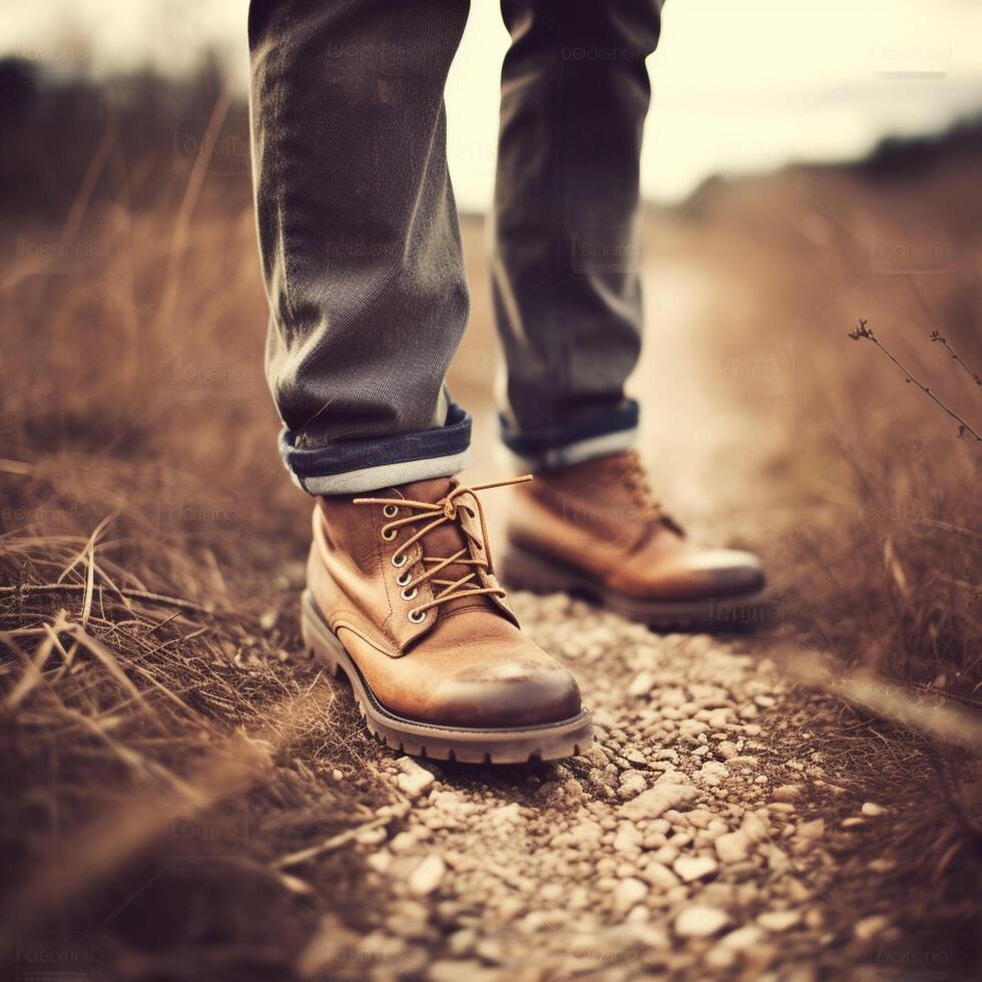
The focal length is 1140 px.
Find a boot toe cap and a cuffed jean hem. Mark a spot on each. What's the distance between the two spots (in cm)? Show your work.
Boot toe cap: pixel (505, 696), depth ≈ 81.4 cm
Cuffed jean hem: pixel (380, 459), depth ≈ 89.1 cm
Difference across the image ≈ 19.7 cm
Depth difference = 89.1 - 81.4 = 7.7 cm
Total distance = sqrt(difference across the image^2 + depth difference^2) = sqrt(19.7^2 + 7.7^2) = 21.2 cm
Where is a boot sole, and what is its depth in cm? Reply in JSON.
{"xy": [439, 734], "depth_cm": 82.7}
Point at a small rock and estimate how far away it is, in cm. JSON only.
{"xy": [657, 801], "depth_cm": 83.1}
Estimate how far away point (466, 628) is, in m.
0.880
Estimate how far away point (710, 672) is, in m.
1.021
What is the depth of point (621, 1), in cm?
102.1
